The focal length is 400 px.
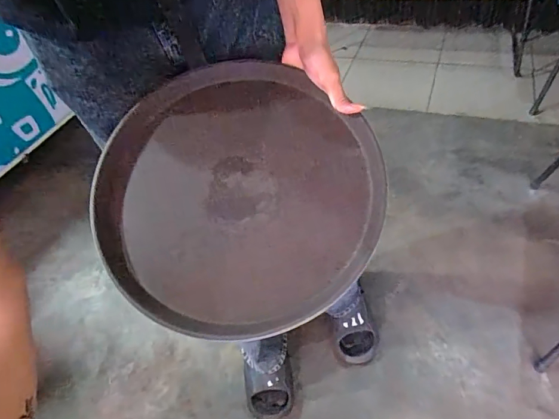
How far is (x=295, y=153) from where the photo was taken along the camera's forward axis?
49.2 cm

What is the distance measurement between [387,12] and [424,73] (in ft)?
1.258

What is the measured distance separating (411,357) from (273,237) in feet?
2.053

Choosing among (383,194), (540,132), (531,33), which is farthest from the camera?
(531,33)

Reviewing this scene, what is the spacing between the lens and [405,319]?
972mm

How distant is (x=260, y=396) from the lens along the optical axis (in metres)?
0.888

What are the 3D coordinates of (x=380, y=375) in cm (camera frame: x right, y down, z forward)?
(23.0, 37.8, 89.4)

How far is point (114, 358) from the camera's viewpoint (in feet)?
3.287

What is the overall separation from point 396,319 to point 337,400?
0.240 metres

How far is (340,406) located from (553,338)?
53.8cm

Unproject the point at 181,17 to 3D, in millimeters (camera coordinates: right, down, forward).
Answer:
(-119, -236, 496)

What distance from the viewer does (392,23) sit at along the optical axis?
1.816 meters

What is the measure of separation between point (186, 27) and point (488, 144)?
121.2 cm

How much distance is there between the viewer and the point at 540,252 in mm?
1051

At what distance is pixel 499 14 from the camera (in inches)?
63.20

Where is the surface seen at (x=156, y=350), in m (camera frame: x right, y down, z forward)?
(-0.310, 0.356, 1.026)

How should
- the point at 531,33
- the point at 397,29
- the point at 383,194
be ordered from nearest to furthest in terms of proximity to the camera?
the point at 383,194, the point at 531,33, the point at 397,29

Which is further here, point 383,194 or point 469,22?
point 469,22

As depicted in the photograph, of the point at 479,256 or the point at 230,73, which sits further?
the point at 479,256

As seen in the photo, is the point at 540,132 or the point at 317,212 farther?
the point at 540,132

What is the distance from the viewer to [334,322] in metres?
0.930

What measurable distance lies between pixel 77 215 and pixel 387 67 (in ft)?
4.646

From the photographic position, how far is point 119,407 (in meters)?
0.911
